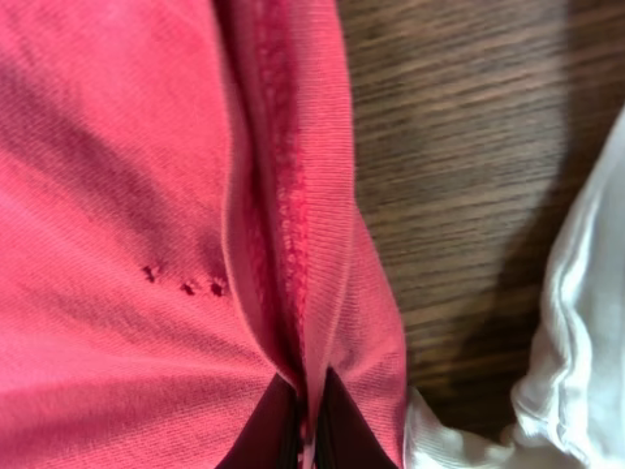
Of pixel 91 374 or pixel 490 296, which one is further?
pixel 91 374

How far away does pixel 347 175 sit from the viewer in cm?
8.0

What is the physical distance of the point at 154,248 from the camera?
9.2 cm

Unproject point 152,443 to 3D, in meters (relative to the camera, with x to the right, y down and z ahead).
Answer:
(-0.044, 0.058, 0.116)

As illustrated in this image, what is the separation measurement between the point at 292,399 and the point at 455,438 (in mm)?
52

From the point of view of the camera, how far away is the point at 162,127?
0.080 m

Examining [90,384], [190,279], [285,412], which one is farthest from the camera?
[90,384]

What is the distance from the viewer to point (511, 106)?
7.2 cm

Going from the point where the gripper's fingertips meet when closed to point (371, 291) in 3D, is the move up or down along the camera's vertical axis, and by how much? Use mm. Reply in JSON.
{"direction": "up", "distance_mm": 22}

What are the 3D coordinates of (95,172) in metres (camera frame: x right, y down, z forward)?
(-0.044, -0.013, 0.086)

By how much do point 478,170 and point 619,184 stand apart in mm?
24

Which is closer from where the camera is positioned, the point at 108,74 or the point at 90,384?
the point at 108,74

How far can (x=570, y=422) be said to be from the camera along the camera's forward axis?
97mm

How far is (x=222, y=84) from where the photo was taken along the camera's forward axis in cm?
7.5

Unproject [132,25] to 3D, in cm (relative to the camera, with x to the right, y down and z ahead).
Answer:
(-3.1, -3.6, 7.3)

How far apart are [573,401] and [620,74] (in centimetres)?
7.0

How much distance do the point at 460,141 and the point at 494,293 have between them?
35mm

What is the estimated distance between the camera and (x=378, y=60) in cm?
7.1

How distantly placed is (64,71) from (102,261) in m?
0.040

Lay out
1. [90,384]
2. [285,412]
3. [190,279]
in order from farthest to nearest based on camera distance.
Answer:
[90,384], [190,279], [285,412]

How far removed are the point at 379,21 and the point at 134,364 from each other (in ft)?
0.315

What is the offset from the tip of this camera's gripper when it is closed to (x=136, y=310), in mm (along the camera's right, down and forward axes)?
(-42, -17, 5)

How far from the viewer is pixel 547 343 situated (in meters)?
0.091

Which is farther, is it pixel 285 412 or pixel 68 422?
pixel 68 422

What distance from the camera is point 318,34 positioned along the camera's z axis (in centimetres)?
7.0

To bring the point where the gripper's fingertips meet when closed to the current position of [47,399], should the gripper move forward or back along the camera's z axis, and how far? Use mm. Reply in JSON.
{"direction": "forward", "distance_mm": 25}

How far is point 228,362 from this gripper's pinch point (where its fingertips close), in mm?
22
